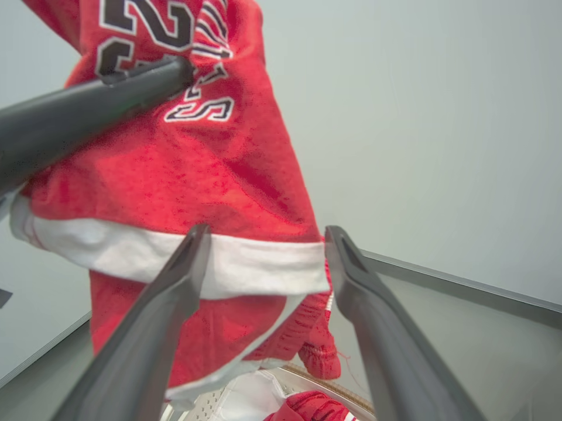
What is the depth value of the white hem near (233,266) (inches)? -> 4.6 in
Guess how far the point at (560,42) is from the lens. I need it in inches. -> 16.3 in
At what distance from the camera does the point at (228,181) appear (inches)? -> 4.6 in
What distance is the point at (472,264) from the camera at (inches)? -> 25.0 in
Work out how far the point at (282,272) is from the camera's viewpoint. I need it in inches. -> 4.7 in
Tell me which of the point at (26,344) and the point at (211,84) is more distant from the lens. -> the point at (26,344)
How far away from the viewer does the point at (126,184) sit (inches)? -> 4.3 in
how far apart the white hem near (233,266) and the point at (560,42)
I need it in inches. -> 22.6 in
